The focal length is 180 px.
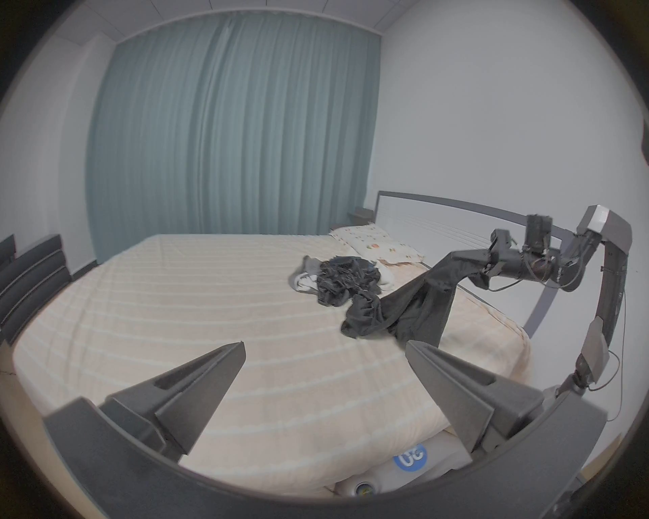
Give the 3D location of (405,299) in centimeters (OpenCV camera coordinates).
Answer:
(21.3, 10.4, 42.2)

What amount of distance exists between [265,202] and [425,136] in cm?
146.9

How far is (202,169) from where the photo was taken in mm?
1318

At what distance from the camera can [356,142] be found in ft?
5.29

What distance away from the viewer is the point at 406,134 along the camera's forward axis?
3.756 feet

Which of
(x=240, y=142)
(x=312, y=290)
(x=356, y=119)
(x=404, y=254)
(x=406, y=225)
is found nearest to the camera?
(x=312, y=290)

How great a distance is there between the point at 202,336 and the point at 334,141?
186.3 cm

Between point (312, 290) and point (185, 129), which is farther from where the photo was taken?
point (185, 129)

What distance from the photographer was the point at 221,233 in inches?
63.03

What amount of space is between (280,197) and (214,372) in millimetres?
1740

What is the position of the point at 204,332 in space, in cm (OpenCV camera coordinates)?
(-33.2, 20.6, 41.1)

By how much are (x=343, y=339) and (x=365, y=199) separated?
5.504 ft

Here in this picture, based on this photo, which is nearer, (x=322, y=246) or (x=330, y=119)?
(x=322, y=246)

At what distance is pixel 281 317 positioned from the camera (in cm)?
52.7

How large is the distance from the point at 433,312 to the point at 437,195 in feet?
2.93

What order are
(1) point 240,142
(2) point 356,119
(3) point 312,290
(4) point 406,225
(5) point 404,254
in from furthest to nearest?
(2) point 356,119, (1) point 240,142, (4) point 406,225, (5) point 404,254, (3) point 312,290

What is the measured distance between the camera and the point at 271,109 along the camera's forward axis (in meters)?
1.28

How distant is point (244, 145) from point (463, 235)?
5.978 feet

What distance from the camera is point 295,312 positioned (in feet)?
1.84

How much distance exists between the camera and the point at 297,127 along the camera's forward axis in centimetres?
141.0

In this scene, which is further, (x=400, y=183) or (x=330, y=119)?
(x=330, y=119)

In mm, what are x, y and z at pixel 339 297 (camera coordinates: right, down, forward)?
(60, 141, 625)

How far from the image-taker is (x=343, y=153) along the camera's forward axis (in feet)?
5.38
